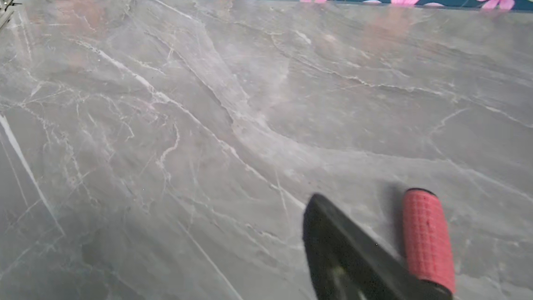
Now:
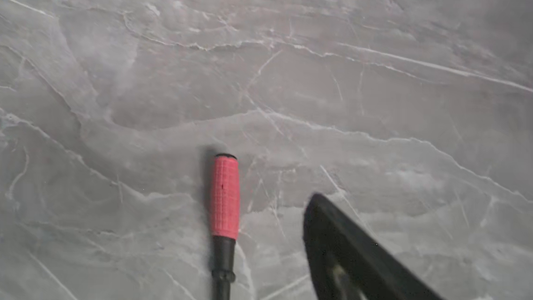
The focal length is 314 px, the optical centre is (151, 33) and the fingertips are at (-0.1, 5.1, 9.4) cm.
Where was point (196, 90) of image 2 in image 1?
[364, 122]
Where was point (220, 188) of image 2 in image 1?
[424, 225]
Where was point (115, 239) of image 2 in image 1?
[281, 246]
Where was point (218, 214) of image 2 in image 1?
[425, 254]
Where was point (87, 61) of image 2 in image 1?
[235, 66]
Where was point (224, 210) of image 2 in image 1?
[434, 251]
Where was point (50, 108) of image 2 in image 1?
[199, 98]
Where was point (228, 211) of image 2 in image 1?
[439, 254]
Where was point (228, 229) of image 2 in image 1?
[442, 276]
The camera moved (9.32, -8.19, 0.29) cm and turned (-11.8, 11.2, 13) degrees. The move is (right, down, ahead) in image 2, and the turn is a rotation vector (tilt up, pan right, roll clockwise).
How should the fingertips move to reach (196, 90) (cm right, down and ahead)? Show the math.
Same point in image 1: (364, 122)
Lens distortion: small
Corrected for the turn = (364, 122) rotated by (11.8, -11.2, -13) degrees = (287, 13)
Disparity in x = 287 - 196 = 91 px
Pixels from centre = 287 - 151 = 136 px
Depth = (focal length * move right - pixels from centre * move ahead) / disparity = (314 * 9.32 - 136 * 0.29) / 91 = (2926.48 - 39.44) / 91 = 2887.04 / 91 = 31.7 cm
Right of the camera: about 4.6 cm
Down from the camera: about 5.5 cm
From the fingertips = (right, down, depth) - fingertips = (4.6, 5.5, 31.7) - (-0.1, 5.1, 9.4) = (4.7, 0.4, 22.3) cm
Between the fingers? no
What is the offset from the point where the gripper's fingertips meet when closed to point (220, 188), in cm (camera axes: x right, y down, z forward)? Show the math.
Same point in image 1: (424, 225)
Lens distortion: small
Corrected for the turn = (424, 225) rotated by (11.8, -11.2, -13) degrees = (338, 82)
Disparity in x = 338 - 220 = 118 px
Pixels from centre = 338 - 151 = 187 px
Depth = (focal length * move right - pixels from centre * move ahead) / disparity = (314 * 9.32 - 187 * 0.29) / 118 = (2926.48 - 54.23) / 118 = 2872.25 / 118 = 24.3 cm
Right of the camera: about 5.4 cm
Down from the camera: about 11.3 cm
From the fingertips = (right, down, depth) - fingertips = (5.4, 11.3, 24.3) - (-0.1, 5.1, 9.4) = (5.5, 6.2, 14.9) cm
Between the fingers? no
